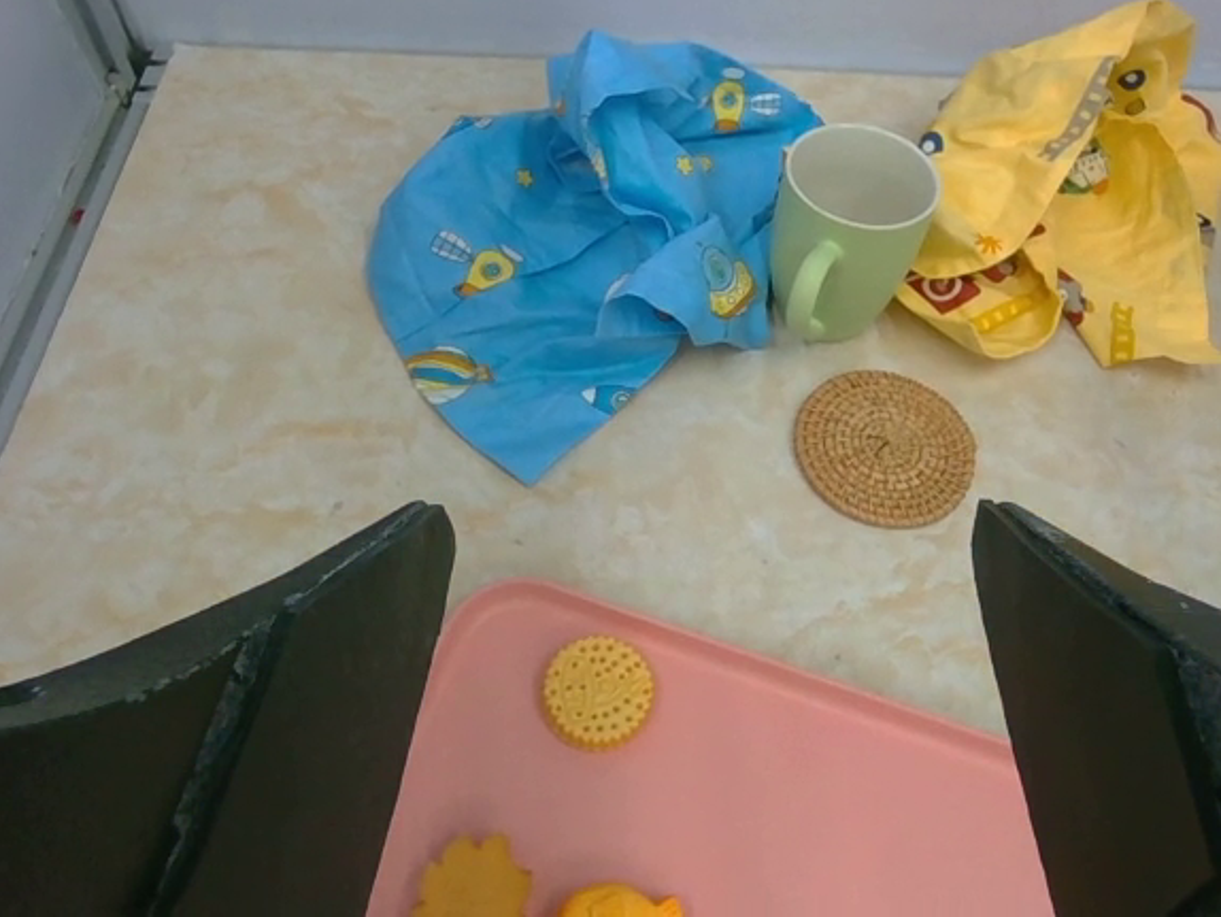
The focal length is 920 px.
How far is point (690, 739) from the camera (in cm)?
39.2
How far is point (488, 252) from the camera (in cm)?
51.5
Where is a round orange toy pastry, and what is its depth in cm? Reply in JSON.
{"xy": [596, 681], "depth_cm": 39.2}
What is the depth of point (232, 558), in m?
0.421
